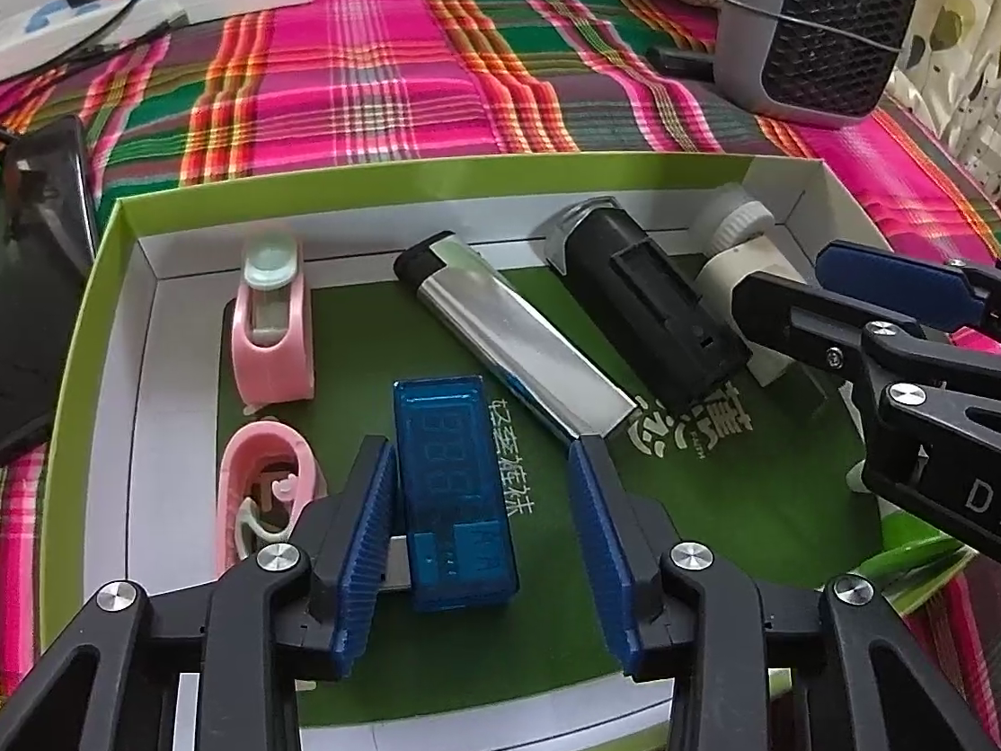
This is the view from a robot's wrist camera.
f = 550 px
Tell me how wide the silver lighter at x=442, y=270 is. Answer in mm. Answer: 20 mm
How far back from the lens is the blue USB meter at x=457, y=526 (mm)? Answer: 107 mm
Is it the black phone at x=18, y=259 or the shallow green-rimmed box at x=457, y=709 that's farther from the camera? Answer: The black phone
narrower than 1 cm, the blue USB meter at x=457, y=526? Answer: No
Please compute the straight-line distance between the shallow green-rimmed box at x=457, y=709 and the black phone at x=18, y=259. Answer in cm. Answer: 19.6 cm
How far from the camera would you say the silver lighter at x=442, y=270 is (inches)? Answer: 6.0 in
